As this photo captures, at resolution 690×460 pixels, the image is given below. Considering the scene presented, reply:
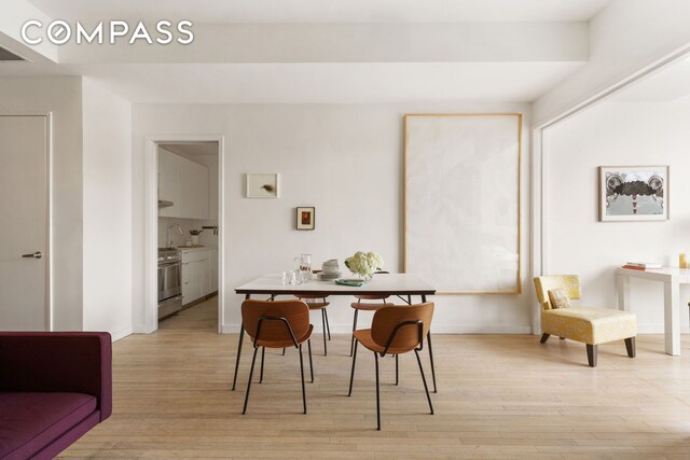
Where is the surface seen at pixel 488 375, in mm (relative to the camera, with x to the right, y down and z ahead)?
(1185, 1199, 3217)

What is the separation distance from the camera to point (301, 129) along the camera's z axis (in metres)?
4.48

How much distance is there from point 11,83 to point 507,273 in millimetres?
5383

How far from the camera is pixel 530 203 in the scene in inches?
175

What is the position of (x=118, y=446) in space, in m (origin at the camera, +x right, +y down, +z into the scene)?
(-1.26, 1.20, 2.17)

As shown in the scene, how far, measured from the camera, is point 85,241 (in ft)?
12.2

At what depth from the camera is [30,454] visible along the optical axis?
1.47 metres

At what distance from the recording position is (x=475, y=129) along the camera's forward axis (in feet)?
14.5

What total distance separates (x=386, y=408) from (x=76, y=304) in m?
3.05

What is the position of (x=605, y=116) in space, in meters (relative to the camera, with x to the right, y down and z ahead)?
(2.99, -1.30, 4.48)

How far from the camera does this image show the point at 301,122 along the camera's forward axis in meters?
4.47

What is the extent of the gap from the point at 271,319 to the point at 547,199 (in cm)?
350

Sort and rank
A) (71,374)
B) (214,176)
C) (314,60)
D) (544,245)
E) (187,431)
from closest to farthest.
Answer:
(71,374)
(187,431)
(314,60)
(544,245)
(214,176)

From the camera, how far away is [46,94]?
12.0 ft

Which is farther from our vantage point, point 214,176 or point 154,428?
point 214,176

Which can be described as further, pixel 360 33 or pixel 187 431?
pixel 360 33

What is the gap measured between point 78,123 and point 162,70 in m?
0.97

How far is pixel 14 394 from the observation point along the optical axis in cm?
179

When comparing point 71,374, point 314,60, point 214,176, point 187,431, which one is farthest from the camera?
point 214,176

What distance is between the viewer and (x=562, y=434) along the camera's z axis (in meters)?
2.30

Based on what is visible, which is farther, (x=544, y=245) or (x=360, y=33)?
(x=544, y=245)

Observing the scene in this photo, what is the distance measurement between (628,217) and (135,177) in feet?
18.5

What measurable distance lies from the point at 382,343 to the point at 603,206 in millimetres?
3523
